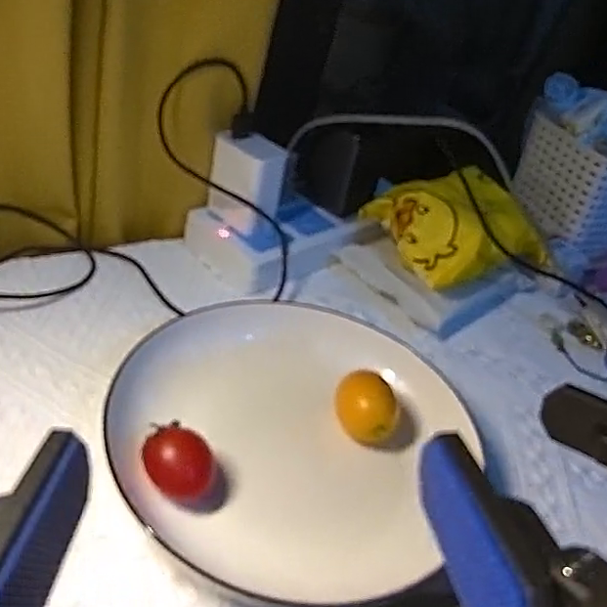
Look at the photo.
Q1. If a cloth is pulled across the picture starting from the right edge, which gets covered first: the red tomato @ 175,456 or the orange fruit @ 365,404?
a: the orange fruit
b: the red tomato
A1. a

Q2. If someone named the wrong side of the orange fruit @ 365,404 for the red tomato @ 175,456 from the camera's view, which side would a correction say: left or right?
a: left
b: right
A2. a

